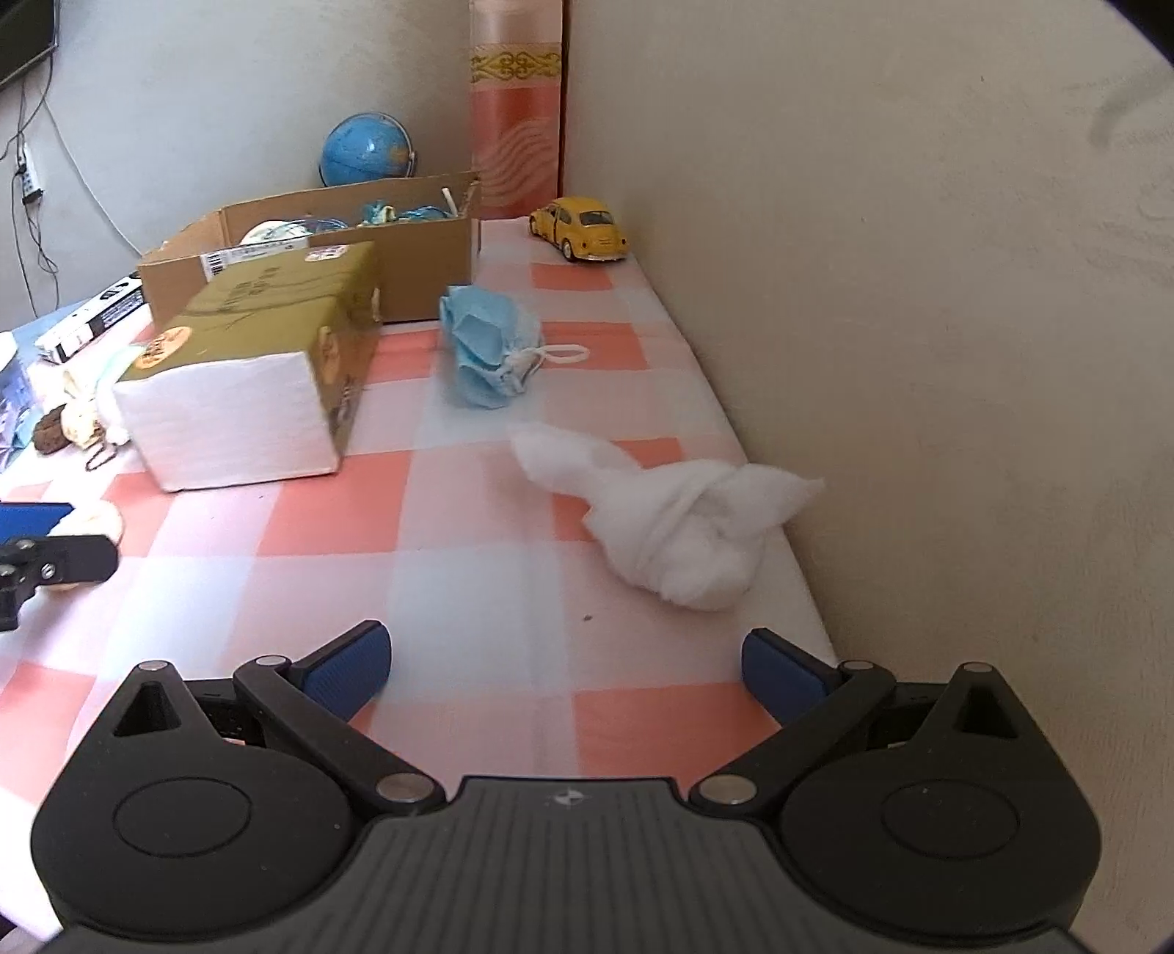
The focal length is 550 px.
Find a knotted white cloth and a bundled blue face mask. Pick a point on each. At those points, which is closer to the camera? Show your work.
Knotted white cloth: pixel (675, 514), depth: about 15.2 cm
Bundled blue face mask: pixel (487, 353), depth: about 22.9 cm
Depths: 15.2 < 22.9
Closer to the camera: knotted white cloth
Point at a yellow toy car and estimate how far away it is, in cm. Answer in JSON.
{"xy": [579, 228], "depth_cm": 37.8}
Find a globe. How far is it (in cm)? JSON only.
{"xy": [366, 151], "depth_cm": 87.3}
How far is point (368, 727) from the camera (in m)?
0.133
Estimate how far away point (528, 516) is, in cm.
19.3
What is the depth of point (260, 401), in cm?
17.8
